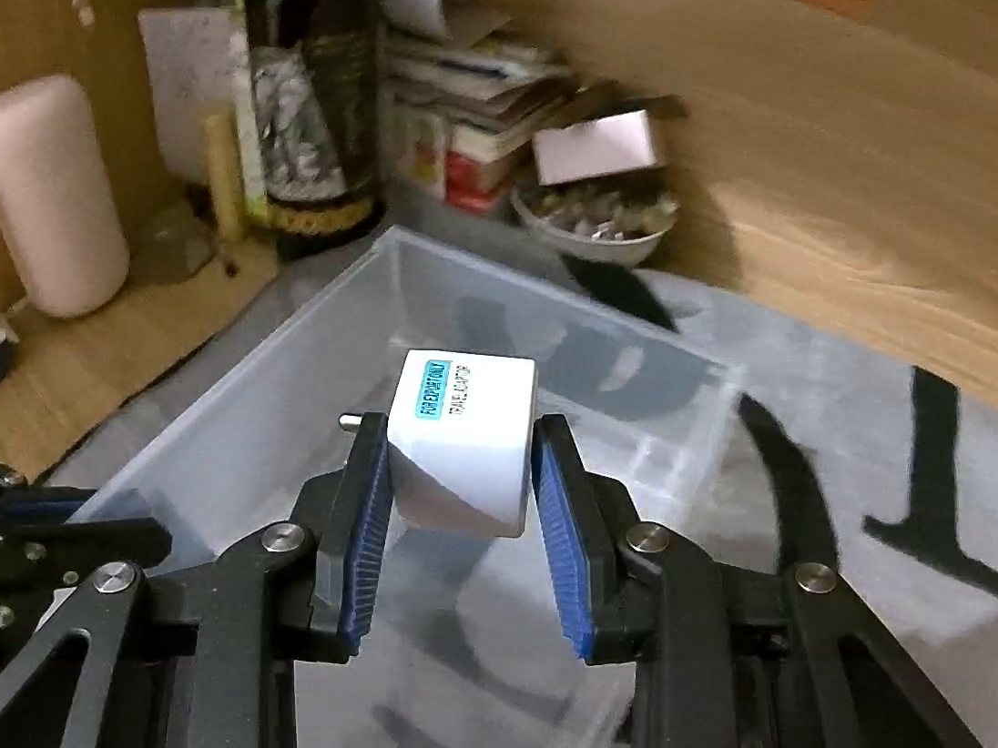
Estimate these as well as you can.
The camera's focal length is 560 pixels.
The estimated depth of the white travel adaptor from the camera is 11.1 cm.
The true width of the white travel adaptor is 2.9 cm.
